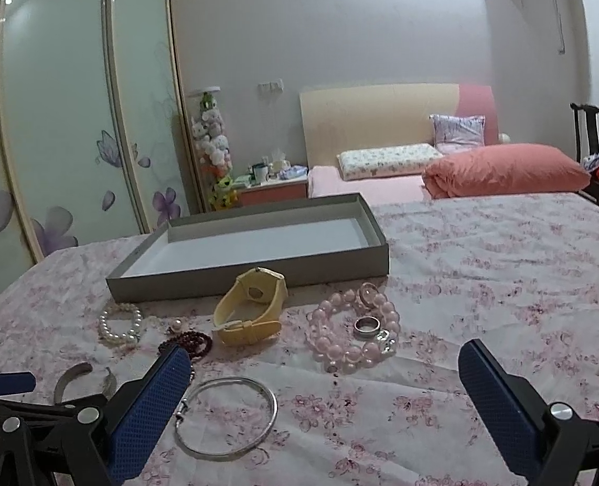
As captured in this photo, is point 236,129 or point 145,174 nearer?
point 145,174

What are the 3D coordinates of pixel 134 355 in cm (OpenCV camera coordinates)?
(-15.2, 10.0, 25.4)

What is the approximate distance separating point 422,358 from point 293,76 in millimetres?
2253

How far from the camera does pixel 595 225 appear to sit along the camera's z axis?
33.2cm

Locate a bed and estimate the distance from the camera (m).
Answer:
(378, 188), 1.649 m

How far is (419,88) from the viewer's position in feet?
6.517

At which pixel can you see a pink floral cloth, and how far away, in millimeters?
(536, 305), 223 millimeters

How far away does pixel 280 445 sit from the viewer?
16.2cm

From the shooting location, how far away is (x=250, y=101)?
2.155 m

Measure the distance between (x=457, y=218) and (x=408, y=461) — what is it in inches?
14.69

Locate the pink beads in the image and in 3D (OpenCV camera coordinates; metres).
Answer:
(352, 331), at (0.042, 0.071, 0.250)

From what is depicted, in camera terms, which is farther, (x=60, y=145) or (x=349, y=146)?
(x=349, y=146)

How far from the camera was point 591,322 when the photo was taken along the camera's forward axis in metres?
0.181

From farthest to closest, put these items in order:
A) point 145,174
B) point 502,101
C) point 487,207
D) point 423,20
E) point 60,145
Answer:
point 502,101
point 423,20
point 145,174
point 60,145
point 487,207

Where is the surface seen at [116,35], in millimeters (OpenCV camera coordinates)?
(-1014, -1120, 1278)

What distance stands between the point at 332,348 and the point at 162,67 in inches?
90.42

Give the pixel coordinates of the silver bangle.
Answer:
[226, 418]

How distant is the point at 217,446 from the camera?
16.3cm

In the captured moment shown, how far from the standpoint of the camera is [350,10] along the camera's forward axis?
1848 millimetres

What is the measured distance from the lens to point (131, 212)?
1.559 meters

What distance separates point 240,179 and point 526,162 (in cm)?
170.0
